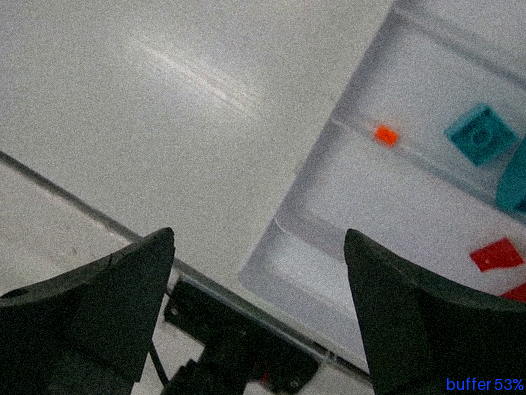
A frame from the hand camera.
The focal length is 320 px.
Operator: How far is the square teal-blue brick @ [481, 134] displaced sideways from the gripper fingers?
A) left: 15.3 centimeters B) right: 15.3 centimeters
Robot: B
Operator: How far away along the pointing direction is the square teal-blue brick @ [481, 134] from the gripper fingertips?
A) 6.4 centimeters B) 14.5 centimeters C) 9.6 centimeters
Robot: C
